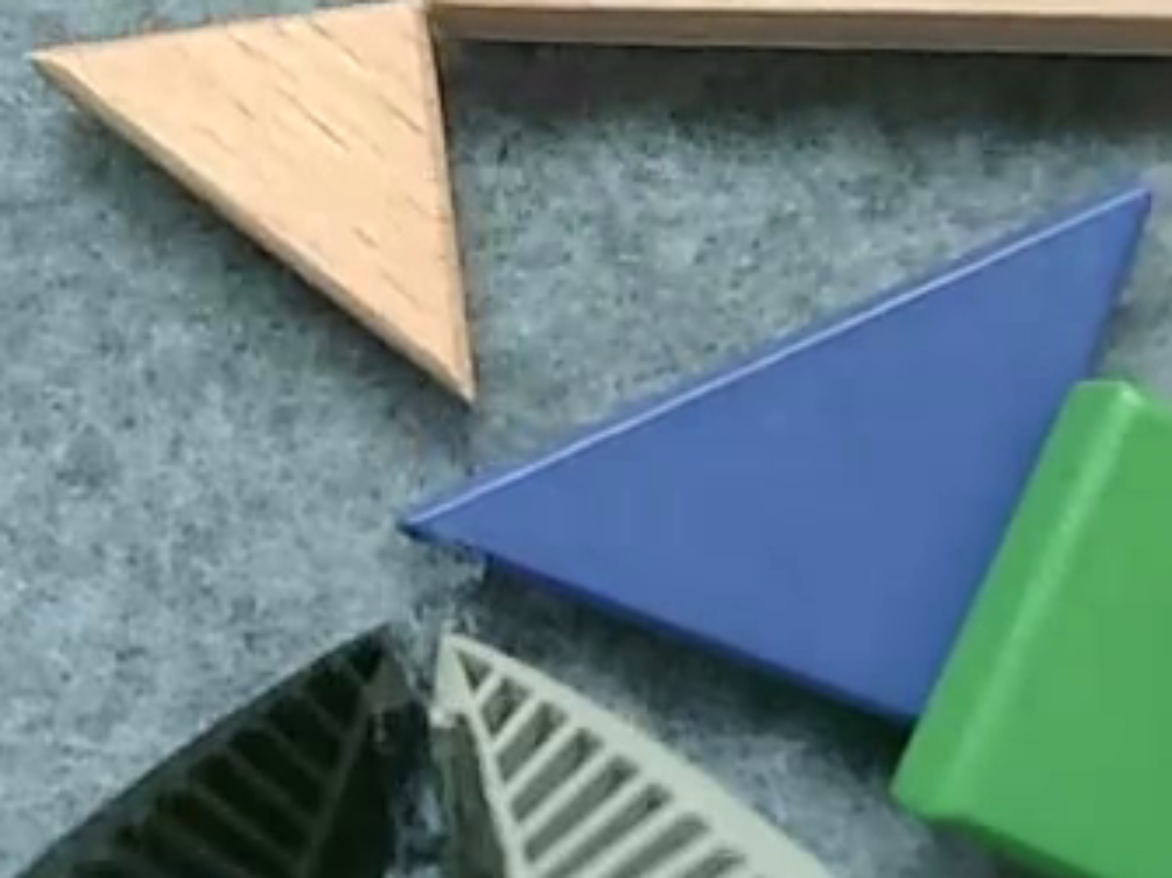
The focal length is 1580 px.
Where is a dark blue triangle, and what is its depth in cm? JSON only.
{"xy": [830, 470], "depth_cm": 12.6}
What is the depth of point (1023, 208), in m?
0.135
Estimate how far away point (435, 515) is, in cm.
12.8
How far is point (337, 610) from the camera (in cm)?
13.8
